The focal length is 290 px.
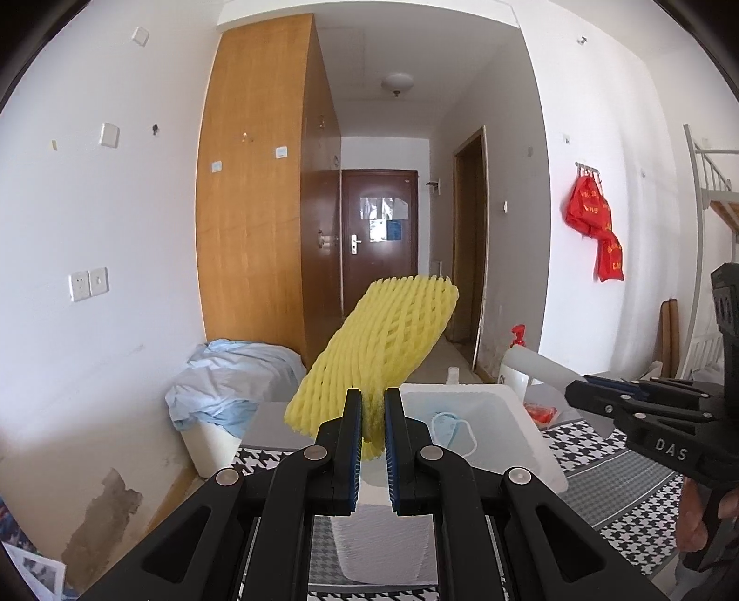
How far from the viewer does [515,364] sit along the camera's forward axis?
18.8 cm

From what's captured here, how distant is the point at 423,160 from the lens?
362.1cm

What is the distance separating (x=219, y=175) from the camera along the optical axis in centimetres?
124.2

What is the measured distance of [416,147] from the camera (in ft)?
11.751

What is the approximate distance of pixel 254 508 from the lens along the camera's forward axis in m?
0.059

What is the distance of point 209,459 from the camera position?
39.74 inches

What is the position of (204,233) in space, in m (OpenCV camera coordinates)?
(-0.863, -0.366, 1.304)

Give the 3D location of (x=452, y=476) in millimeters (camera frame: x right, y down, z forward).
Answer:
(22, 46, 63)

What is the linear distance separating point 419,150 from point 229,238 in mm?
3210

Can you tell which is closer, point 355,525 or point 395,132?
point 355,525

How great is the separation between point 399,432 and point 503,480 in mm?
38

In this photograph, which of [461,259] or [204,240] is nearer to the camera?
[204,240]

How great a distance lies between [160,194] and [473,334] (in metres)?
2.614

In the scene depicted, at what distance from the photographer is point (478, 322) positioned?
90.45 inches

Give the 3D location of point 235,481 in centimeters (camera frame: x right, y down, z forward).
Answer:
(-3.7, 4.8, 6.0)

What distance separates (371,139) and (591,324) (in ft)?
11.428

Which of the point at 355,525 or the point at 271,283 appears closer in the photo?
the point at 355,525

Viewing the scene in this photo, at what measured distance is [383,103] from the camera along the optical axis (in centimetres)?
250.7

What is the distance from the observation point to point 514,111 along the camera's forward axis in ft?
4.550

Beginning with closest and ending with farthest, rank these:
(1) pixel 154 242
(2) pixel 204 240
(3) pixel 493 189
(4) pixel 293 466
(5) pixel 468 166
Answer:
(4) pixel 293 466 → (1) pixel 154 242 → (2) pixel 204 240 → (3) pixel 493 189 → (5) pixel 468 166

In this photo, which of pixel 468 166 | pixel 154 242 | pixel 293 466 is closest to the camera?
pixel 293 466

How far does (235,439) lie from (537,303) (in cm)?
163.9

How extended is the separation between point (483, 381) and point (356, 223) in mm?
2603
